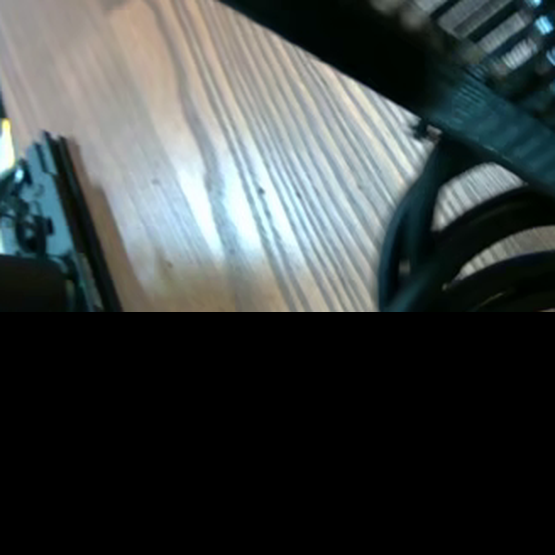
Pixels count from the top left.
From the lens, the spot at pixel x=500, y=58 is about 82 mm away.
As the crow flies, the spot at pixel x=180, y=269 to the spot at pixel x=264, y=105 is 118 mm.
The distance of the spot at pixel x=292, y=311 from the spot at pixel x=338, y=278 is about 34 mm.
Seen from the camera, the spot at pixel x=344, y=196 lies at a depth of 299 mm.
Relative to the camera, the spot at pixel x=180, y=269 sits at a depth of 356 mm.
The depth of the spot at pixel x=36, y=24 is 549 mm.
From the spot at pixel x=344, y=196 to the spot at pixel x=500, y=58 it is 221 mm.
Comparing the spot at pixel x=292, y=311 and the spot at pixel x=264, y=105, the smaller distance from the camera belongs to the spot at pixel x=292, y=311.
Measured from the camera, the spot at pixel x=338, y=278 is 287 mm away.
